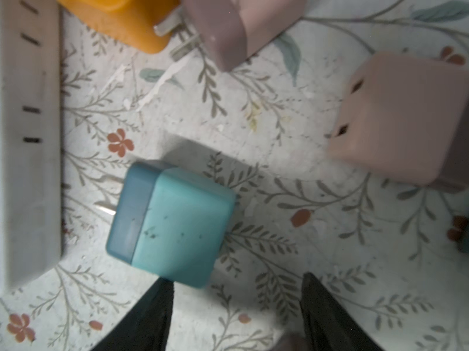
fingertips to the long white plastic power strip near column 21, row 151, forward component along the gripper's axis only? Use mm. 19 mm
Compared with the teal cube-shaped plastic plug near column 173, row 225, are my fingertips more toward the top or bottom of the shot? Bottom
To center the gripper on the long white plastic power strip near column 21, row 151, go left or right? Left
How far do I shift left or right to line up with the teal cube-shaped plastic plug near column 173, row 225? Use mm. Left 28 mm
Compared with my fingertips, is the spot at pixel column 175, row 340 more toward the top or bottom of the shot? Bottom
